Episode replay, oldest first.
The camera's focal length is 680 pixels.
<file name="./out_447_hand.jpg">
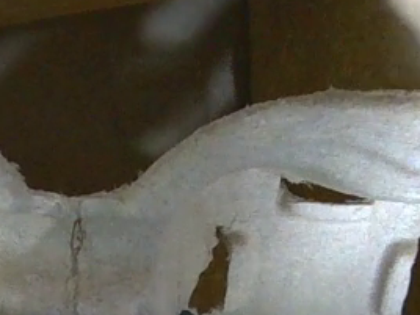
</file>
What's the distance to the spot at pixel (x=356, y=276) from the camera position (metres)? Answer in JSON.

{"answer_m": 0.16}

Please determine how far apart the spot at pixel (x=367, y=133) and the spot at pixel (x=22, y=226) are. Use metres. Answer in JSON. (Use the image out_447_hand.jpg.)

{"answer_m": 0.06}

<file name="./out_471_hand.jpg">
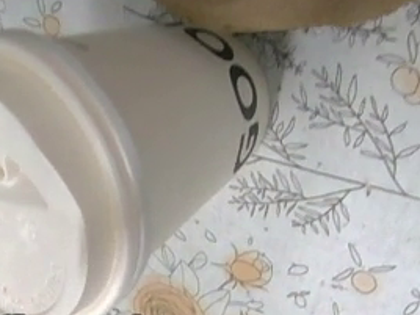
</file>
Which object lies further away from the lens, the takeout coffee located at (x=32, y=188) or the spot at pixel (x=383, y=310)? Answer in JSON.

{"answer": "spot at pixel (x=383, y=310)"}

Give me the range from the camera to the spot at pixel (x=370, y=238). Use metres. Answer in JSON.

{"answer_m": 0.26}

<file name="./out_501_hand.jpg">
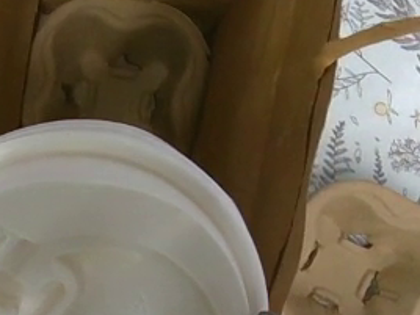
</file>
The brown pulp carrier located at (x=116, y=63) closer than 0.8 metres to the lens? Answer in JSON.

{"answer": true}

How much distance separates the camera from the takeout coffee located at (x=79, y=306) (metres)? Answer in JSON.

{"answer_m": 0.14}

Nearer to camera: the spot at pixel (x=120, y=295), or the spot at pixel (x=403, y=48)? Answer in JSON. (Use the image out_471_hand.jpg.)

{"answer": "spot at pixel (x=120, y=295)"}

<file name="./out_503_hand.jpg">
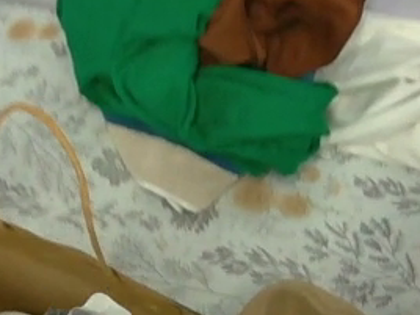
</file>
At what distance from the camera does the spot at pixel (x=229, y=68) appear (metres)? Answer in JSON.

{"answer_m": 0.66}

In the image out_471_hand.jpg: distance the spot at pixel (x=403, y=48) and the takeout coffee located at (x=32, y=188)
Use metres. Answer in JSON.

{"answer_m": 0.13}

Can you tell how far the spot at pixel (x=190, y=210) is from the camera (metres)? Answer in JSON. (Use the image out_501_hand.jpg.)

{"answer_m": 0.14}

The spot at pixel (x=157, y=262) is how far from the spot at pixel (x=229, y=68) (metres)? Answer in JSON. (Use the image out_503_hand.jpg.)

{"answer_m": 0.19}

